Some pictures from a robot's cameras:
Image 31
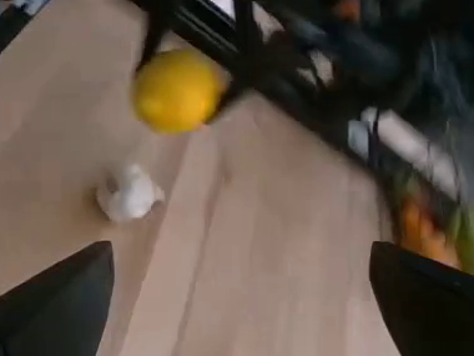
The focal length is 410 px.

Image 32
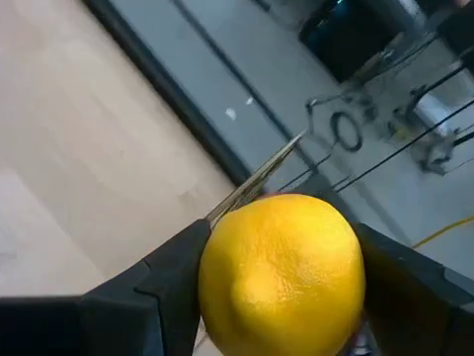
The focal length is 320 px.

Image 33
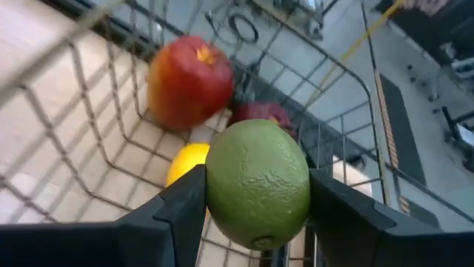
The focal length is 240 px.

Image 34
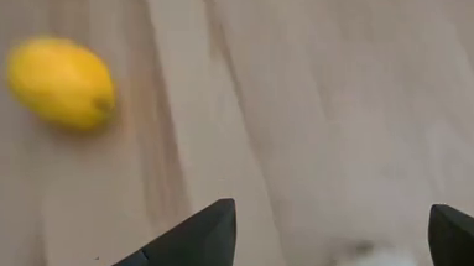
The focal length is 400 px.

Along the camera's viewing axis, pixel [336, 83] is 0.25 m out.
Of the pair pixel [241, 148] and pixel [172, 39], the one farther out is pixel [172, 39].
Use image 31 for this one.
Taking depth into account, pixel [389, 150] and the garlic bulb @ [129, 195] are 0.48 m apart.
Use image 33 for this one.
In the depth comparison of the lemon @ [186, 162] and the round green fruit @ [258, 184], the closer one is the round green fruit.
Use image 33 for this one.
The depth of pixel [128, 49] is 0.27 m.
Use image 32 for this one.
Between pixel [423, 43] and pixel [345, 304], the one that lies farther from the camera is pixel [423, 43].
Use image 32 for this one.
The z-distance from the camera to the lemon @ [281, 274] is 0.07 m.
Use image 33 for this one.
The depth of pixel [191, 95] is 0.20 m.
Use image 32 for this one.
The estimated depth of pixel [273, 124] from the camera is 1.74 m.
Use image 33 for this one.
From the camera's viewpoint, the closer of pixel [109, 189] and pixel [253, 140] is pixel [253, 140].
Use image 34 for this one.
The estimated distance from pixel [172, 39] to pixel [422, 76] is 0.17 m.
